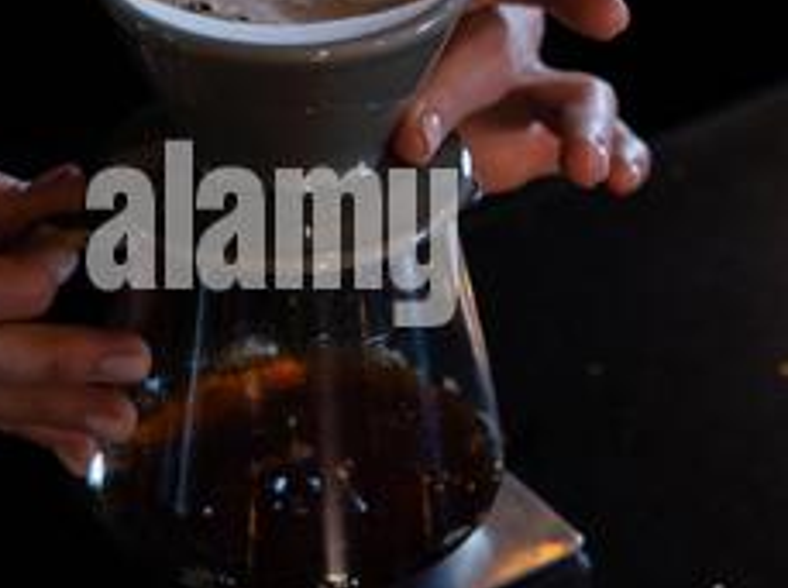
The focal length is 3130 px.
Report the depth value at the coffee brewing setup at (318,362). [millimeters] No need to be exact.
Looks like 916 mm.
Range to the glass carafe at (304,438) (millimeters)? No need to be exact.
It's roughly 919 mm from the lens.
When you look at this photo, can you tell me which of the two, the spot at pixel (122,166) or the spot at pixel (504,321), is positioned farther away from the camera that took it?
The farther one is the spot at pixel (504,321).
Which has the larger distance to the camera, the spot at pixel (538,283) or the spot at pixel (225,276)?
The spot at pixel (538,283), I'd say.
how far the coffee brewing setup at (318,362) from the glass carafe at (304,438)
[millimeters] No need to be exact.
It's about 23 mm.
